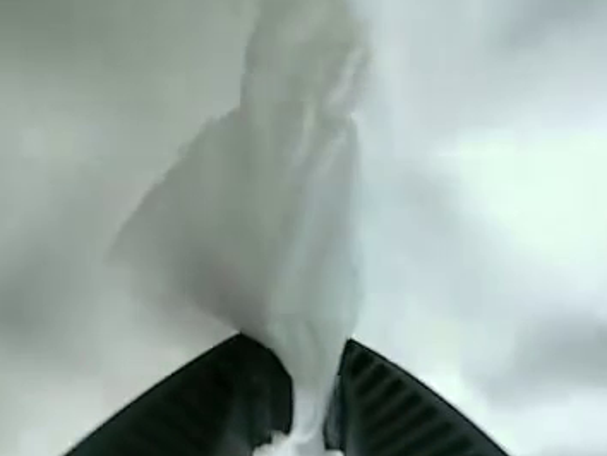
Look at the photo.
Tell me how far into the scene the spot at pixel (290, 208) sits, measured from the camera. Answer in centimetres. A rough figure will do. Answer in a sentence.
The estimated depth of the spot at pixel (290, 208) from the camera is 15 cm.

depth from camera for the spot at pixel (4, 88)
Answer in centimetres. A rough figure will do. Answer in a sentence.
From the viewpoint of this photo, the spot at pixel (4, 88) is 15 cm away.

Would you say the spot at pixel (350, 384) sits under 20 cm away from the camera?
yes

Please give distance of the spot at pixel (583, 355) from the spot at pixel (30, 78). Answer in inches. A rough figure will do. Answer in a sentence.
The 3D distance between the spot at pixel (583, 355) and the spot at pixel (30, 78) comes to 5 in.

